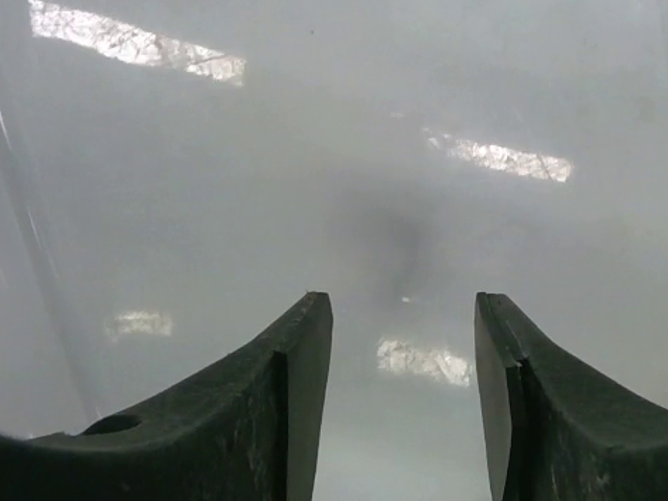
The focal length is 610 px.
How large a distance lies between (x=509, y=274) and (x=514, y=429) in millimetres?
99

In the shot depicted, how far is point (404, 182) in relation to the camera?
0.183 m

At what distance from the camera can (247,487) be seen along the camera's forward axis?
86 mm

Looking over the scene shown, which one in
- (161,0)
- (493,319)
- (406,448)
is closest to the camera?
(493,319)

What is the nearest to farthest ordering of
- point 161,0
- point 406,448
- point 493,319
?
1. point 493,319
2. point 161,0
3. point 406,448

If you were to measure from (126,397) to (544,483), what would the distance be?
0.157 m

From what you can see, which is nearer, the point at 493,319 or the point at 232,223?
the point at 493,319

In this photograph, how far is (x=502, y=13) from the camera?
16.9 centimetres

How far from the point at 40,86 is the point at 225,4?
2.17 inches

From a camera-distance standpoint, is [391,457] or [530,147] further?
[391,457]

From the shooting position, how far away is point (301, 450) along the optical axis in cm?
11.9

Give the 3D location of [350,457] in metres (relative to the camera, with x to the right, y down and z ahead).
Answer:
(0.006, 0.069, 0.208)

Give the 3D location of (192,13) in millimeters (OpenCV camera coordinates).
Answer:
(-38, -65, 173)

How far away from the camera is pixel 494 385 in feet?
0.391

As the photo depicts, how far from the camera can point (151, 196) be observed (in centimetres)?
18.6

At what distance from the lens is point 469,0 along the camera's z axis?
0.554 feet

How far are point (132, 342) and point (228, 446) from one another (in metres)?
0.130

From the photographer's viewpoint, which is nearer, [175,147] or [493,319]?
[493,319]

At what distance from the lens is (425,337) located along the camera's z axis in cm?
19.6

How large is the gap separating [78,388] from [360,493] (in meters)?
0.096

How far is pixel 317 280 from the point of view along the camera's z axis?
19.2 centimetres

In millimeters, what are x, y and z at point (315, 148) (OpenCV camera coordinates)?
(-5, -30, 181)

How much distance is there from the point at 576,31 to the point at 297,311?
116 millimetres
